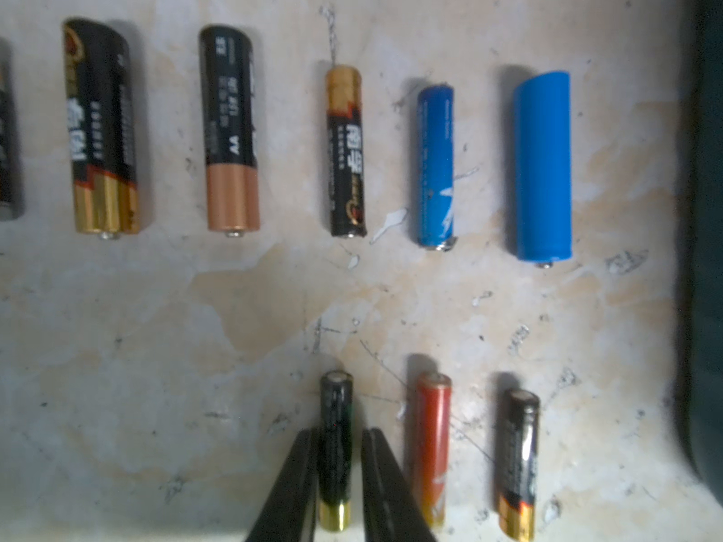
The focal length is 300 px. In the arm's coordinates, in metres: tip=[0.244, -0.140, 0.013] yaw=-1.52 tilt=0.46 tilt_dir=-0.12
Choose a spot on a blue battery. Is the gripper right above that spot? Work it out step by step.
Blue battery: pixel (543, 177)
Where the gripper would land: (348, 443)
Offset right in the picture ≈ 0.055 m
Offset up in the picture ≈ 0.075 m
Picture right, in the arm's axes = (cos(yaw), sin(yaw)) = (cos(-1.52), sin(-1.52)) = (0.051, -0.999)
Picture up, in the arm's axes = (-sin(yaw), cos(yaw)) = (0.999, 0.051)
Move = offset right × picture right + offset up × picture up = 0.055 × (0.051, -0.999) + 0.075 × (0.999, 0.051) = (0.078, -0.051) m
New position = tip + move = (0.244, -0.140) + (0.078, -0.051) = (0.322, -0.191) m
Distance to move = √(0.078² + (-0.051)²) = 0.093 m
Lined up (within 0.02 m)? 0.093 ≥ 0.02, so no
